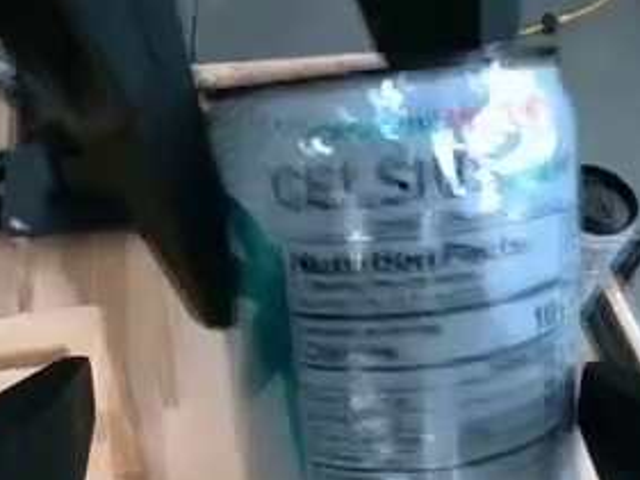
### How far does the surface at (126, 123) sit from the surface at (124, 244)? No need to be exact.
20 inches

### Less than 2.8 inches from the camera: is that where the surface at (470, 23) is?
nope

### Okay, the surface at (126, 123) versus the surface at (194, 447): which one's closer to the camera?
the surface at (126, 123)

